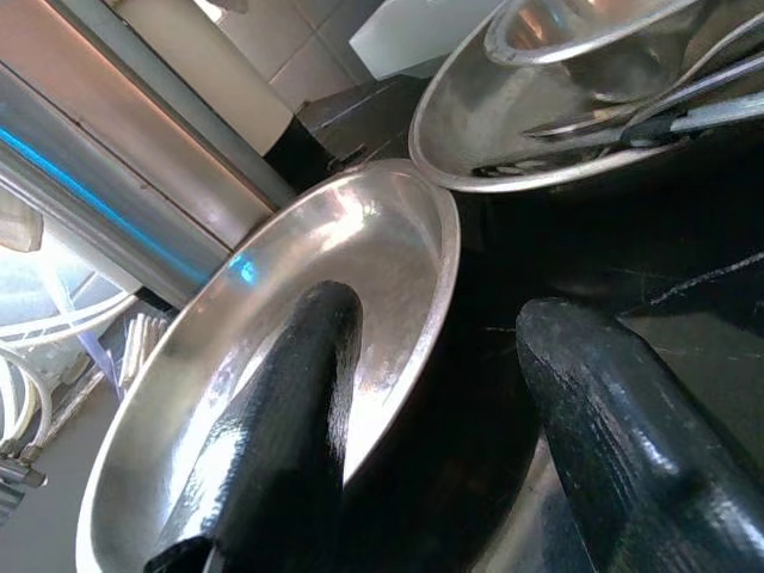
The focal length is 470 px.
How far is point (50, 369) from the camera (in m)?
0.463
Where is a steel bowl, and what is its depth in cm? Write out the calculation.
Pixel: (622, 48)
Opposite edges: (486, 51), (685, 51)
Span in the image = 685 - 486 = 199 px
True span ≈ 6.7 cm
Depth = focal length × true span / span in the image = 470 × 6.7 / 199 = 15.8 cm
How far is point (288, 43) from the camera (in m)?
0.565
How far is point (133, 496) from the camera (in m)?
0.202
